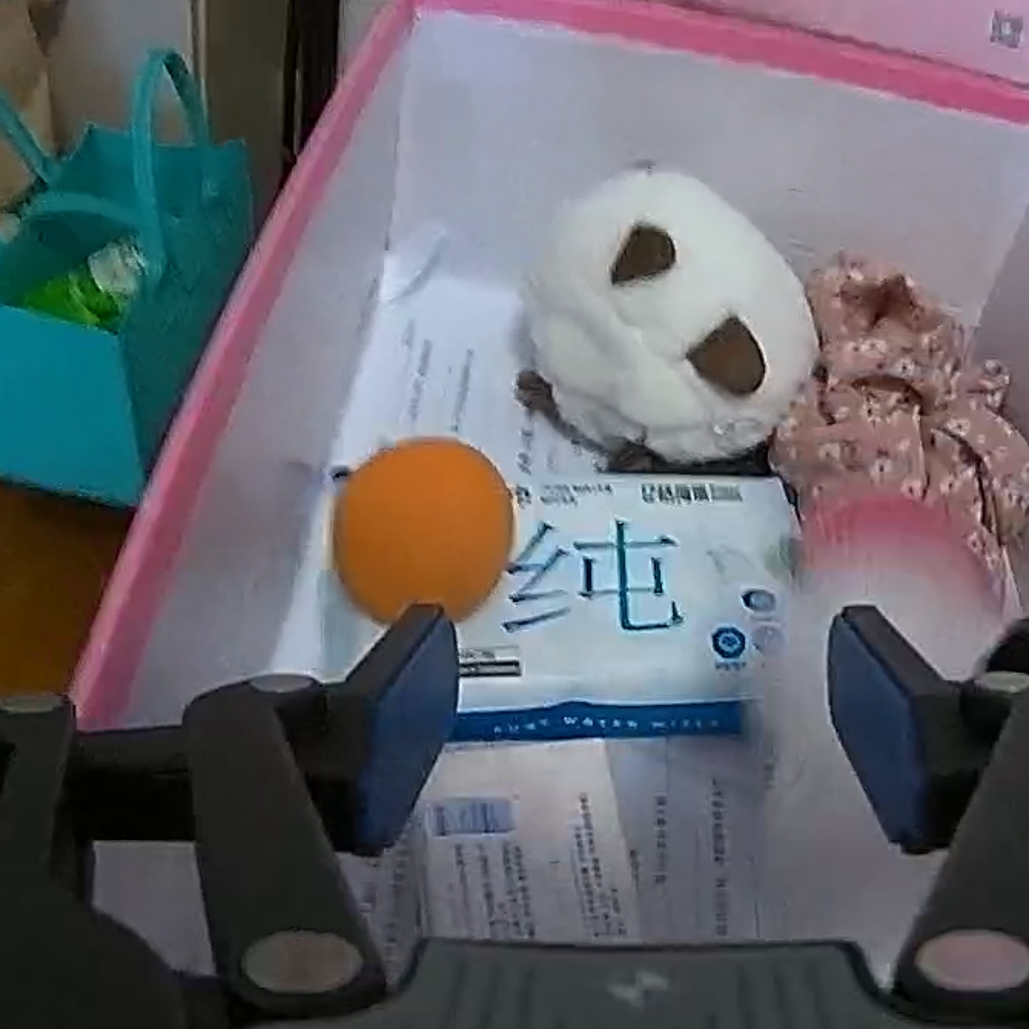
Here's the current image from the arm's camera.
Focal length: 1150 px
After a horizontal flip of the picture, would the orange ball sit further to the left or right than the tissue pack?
right
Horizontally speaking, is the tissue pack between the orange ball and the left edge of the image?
no
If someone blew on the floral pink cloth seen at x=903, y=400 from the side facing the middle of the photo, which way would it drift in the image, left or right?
right
